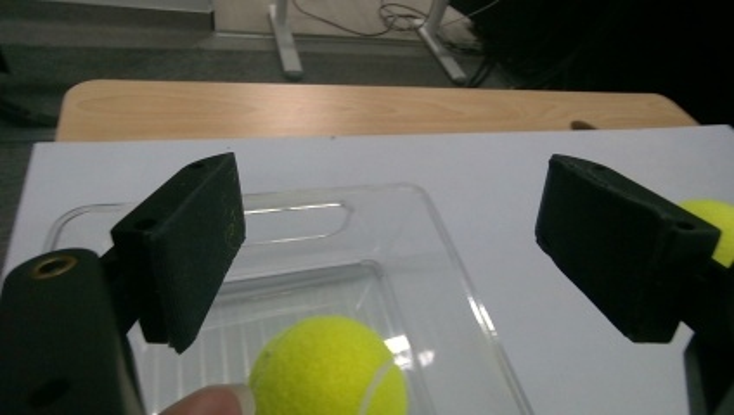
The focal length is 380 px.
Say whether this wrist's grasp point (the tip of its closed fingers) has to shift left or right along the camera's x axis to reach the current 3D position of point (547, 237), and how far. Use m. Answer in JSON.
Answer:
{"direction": "right", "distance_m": 0.044}

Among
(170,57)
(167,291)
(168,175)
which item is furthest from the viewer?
(170,57)

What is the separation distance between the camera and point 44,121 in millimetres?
1032

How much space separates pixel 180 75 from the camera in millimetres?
1348

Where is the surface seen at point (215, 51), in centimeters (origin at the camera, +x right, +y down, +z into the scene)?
(-60.2, -62.5, 148.9)

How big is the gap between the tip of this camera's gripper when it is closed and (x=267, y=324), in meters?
0.136

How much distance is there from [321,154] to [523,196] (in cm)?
18.1

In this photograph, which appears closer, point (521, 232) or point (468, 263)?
point (468, 263)

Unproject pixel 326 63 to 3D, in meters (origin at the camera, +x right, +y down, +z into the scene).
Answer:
(-0.177, -0.634, 1.643)

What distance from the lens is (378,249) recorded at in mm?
254

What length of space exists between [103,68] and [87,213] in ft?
4.752

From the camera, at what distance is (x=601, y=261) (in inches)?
3.24

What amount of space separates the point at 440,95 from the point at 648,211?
400mm

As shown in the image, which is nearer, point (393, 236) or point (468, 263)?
point (393, 236)

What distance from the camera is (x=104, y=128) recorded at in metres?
0.295

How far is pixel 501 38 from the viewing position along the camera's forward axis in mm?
1868

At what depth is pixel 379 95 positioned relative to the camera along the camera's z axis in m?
0.414

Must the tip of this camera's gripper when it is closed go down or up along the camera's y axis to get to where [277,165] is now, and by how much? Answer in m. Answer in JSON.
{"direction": "up", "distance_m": 0.028}

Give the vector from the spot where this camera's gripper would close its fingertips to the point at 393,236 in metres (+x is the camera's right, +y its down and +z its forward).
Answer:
(0.012, 0.022, 0.127)

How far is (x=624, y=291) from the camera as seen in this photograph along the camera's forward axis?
7.7cm

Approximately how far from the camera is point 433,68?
186.4 cm

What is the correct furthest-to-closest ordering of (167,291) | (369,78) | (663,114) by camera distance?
(369,78), (663,114), (167,291)

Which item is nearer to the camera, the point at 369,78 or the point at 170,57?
the point at 170,57

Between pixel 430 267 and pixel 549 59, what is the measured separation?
1.794 meters

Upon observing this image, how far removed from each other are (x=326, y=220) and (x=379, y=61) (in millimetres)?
1687

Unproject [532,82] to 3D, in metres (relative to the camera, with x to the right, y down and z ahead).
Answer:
(0.732, -0.555, 1.652)

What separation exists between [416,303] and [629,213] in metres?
0.174
